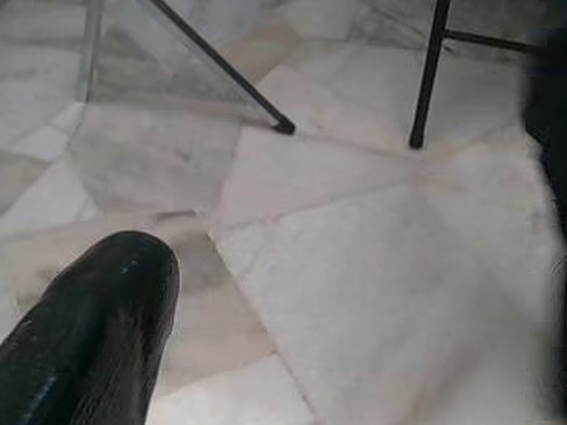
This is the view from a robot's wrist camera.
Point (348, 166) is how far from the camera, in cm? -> 99.3 centimeters
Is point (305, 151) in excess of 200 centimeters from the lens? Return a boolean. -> False
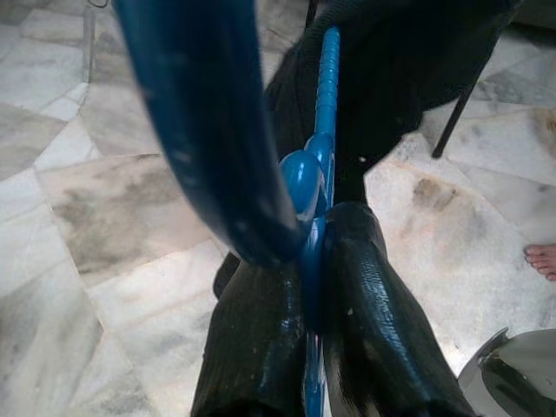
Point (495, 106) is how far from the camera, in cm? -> 99.0 centimeters
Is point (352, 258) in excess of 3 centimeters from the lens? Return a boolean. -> True
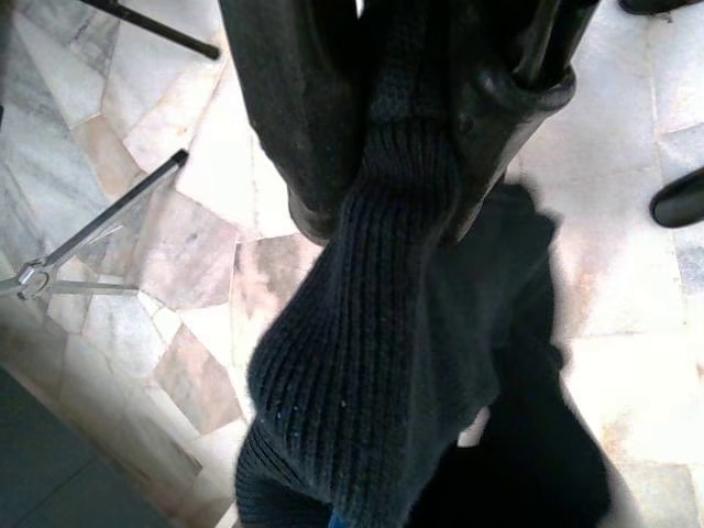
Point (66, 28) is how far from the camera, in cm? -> 91.3 centimeters
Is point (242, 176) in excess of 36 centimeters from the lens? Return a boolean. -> True
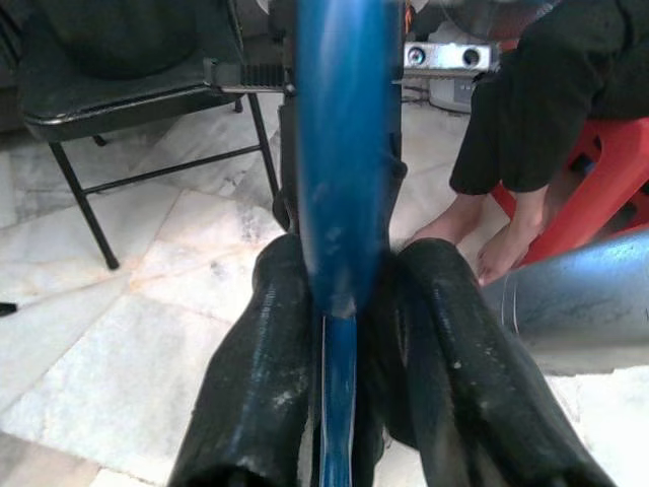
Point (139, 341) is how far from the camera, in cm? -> 84.2 centimeters
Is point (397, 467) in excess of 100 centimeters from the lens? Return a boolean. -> False
